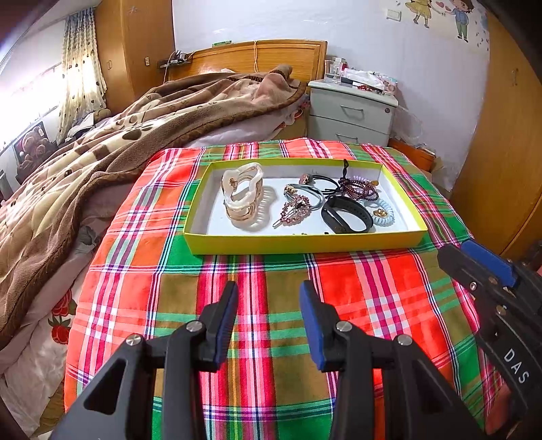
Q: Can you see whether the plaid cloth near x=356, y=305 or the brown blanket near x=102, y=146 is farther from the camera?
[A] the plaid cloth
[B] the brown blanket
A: [B]
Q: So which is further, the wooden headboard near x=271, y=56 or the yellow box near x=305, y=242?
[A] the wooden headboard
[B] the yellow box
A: [A]
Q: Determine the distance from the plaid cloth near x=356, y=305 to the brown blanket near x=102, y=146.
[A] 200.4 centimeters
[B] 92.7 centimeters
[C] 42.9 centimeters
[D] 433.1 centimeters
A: [B]
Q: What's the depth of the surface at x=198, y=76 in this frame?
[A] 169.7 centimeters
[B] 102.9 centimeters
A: [B]
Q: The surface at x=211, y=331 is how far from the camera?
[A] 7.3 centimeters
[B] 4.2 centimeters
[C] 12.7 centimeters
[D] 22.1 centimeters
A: [A]
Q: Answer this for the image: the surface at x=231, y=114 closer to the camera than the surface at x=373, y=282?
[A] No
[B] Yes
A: [A]
